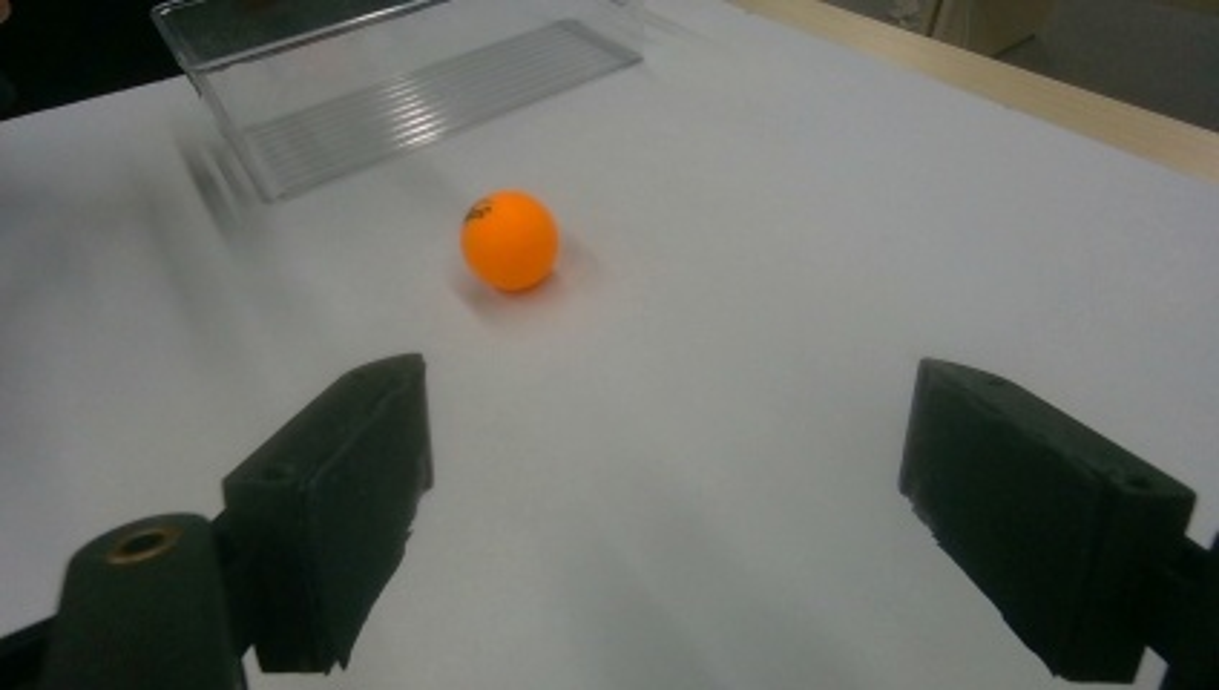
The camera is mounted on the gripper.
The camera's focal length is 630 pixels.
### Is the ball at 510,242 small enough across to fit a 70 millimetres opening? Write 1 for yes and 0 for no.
1

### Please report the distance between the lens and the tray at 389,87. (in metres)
It's 0.401 metres away.

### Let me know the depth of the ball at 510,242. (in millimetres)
Close to 245 millimetres.

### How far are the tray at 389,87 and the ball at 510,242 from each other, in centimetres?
Estimated: 22.6 centimetres.

